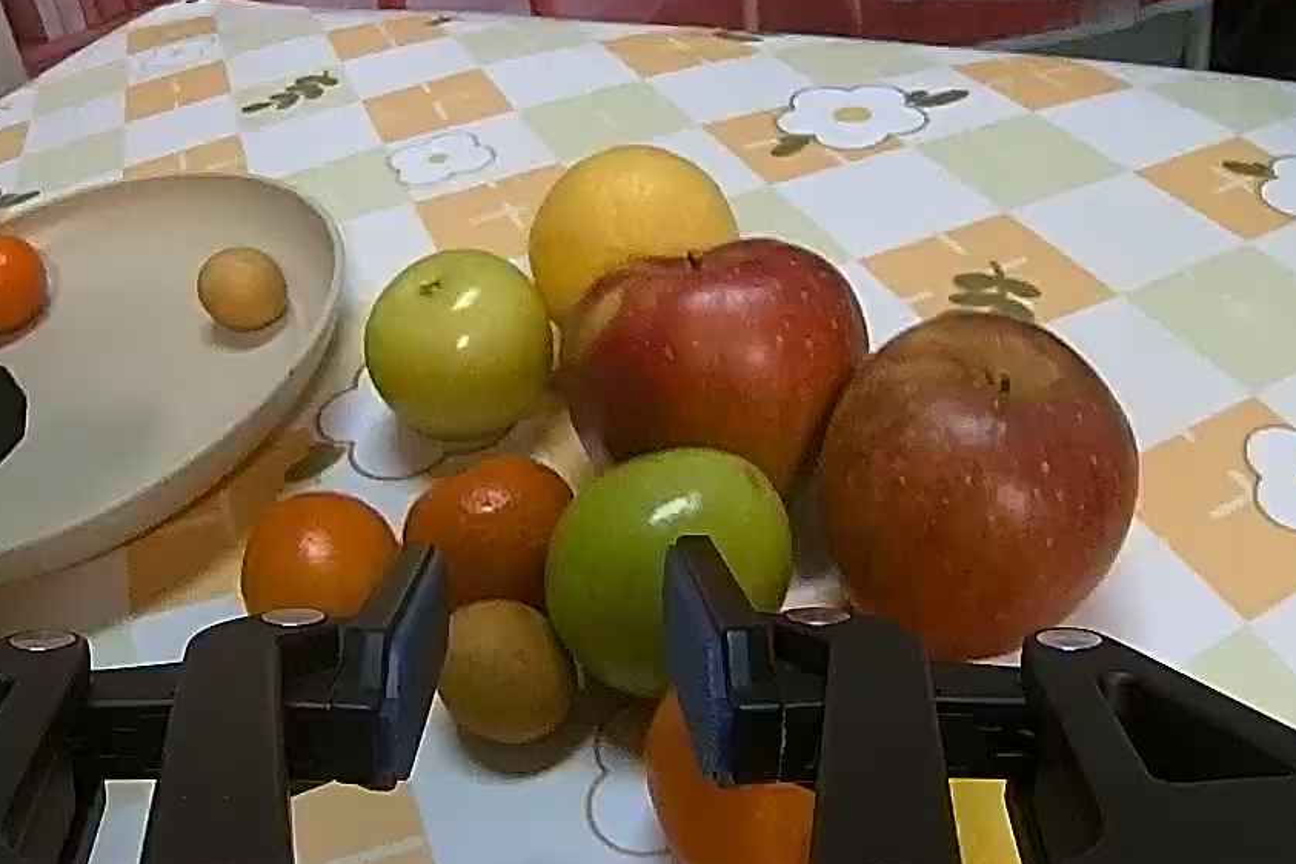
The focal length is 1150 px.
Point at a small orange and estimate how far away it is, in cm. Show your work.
Pixel: (489, 515)
Endpoints: (463, 605), (503, 455)
Size in pixels = √((503 − 463)² + (605 − 455)²) = 155 px
Physical size ≈ 3.2 cm
Distance = focal length × physical size ÷ size in pixels = 1150 × 3.2 ÷ 155 = 23.7 cm
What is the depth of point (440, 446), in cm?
29.6
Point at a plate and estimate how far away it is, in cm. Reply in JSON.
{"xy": [146, 405], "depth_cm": 32.1}
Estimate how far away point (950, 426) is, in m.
0.189
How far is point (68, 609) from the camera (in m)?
0.262
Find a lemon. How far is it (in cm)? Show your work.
Pixel: (624, 203)
Endpoints: (529, 261), (707, 175)
Size in pixels = √((707 − 529)² + (261 − 175)²) = 198 px
Physical size ≈ 5.0 cm
Distance = focal length × physical size ÷ size in pixels = 1150 × 5.0 ÷ 198 = 29.0 cm
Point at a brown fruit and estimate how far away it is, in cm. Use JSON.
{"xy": [975, 468], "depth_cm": 18.3}
